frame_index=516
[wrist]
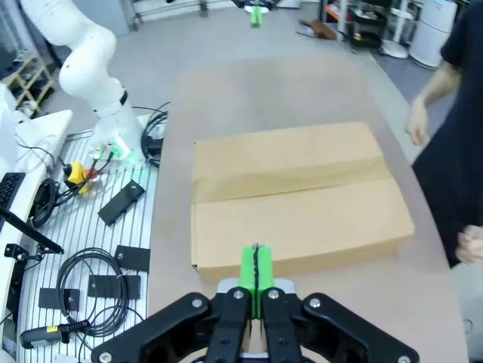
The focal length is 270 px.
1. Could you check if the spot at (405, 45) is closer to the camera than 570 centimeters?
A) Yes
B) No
A) Yes
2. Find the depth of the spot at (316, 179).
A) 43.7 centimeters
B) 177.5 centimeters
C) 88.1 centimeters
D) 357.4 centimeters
A) 43.7 centimeters
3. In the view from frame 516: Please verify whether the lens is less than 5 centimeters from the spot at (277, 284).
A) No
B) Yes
A) No
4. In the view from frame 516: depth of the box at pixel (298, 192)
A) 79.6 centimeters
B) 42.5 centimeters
B) 42.5 centimeters
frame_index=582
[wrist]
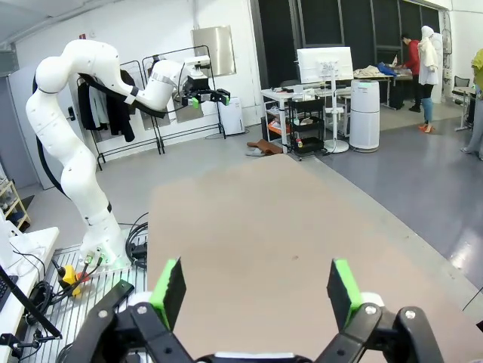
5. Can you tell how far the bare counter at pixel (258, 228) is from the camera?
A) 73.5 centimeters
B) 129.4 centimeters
A) 73.5 centimeters
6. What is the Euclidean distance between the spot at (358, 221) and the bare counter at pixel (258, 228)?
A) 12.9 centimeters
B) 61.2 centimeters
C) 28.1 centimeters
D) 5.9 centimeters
C) 28.1 centimeters
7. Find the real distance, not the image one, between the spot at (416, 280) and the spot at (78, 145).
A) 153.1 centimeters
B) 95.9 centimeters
B) 95.9 centimeters
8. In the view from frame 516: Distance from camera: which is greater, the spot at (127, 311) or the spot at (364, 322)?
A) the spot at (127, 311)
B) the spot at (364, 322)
A) the spot at (127, 311)
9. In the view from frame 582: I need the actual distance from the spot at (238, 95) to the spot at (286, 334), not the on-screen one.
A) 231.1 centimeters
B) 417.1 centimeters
B) 417.1 centimeters
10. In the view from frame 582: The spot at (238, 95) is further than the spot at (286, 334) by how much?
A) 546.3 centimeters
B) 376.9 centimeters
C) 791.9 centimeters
B) 376.9 centimeters
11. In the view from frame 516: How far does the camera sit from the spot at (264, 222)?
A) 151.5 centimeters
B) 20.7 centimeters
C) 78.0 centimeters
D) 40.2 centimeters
D) 40.2 centimeters
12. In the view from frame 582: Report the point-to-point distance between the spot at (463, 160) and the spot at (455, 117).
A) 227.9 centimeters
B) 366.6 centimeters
A) 227.9 centimeters
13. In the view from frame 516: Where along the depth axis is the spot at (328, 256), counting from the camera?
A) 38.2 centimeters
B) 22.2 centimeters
A) 38.2 centimeters
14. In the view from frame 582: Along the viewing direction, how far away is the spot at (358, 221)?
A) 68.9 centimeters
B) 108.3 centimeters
A) 68.9 centimeters
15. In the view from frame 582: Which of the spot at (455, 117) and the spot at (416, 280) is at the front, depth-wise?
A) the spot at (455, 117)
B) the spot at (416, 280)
B) the spot at (416, 280)
